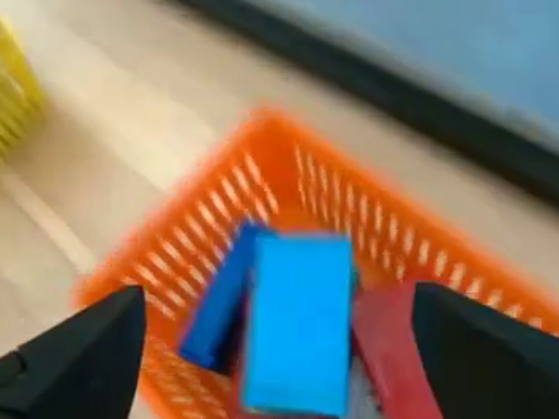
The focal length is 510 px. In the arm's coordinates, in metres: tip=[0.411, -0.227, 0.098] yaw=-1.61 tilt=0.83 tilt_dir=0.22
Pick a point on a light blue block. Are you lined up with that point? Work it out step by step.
Light blue block: at (299, 326)
Going straight down, the gripper lands at: (320, 356)
Offset right in the image ≈ -0.006 m
Offset up in the image ≈ 0.010 m
Image right, in the arm's axes = (cos(yaw), sin(yaw)) = (cos(-1.61), sin(-1.61)) = (-0.039, -0.999)
Image up, in the arm's axes = (-sin(yaw), cos(yaw)) = (0.999, -0.039)
Move = offset right * image right + offset up * image up = -0.006 * (-0.039, -0.999) + 0.010 * (0.999, -0.039) = (0.010, 0.006) m
New position = tip + move = (0.411, -0.227) + (0.010, 0.006) = (0.421, -0.221) m
Distance to move = sqrt(0.010^2 + 0.006^2) = 0.012 m
Lined up (within 0.02 m)? 0.012 < 0.02, so yes
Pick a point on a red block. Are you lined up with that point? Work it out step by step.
Red block: at (398, 373)
Going straight down, the gripper lands at: (320, 356)
Offset right in the image ≈ 0.023 m
Offset up in the image ≈ -0.004 m
Image right, in the arm's axes = (cos(yaw), sin(yaw)) = (cos(-1.61), sin(-1.61)) = (-0.039, -0.999)
Image up, in the arm's axes = (-sin(yaw), cos(yaw)) = (0.999, -0.039)
Move = offset right * image right + offset up * image up = 0.023 * (-0.039, -0.999) + (-0.004) * (0.999, -0.039) = (-0.005, -0.023) m
New position = tip + move = (0.411, -0.227) + (-0.005, -0.023) = (0.406, -0.250) m
Distance to move = sqrt((-0.005)^2 + (-0.023)^2) = 0.024 m
Lined up (within 0.02 m)? 0.024 >= 0.02, so no
